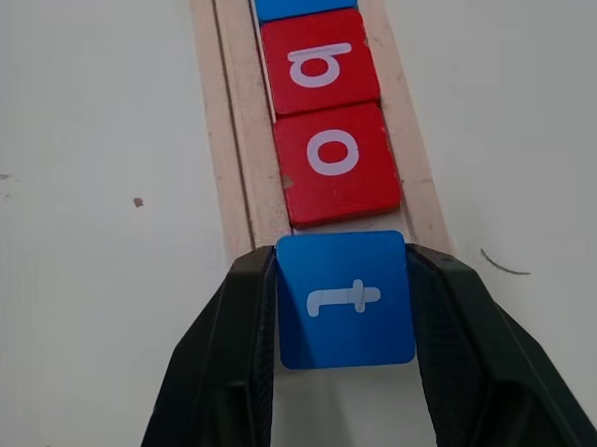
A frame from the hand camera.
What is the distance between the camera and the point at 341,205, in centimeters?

It's about 11.2 cm away.

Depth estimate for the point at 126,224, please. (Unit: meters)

The camera is 0.136 m from the point at 126,224.

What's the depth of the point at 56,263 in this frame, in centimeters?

13.5 cm or so.

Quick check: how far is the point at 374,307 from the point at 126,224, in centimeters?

Looks like 8.8 cm.

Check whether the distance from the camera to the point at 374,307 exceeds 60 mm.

yep

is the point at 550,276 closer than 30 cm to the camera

yep

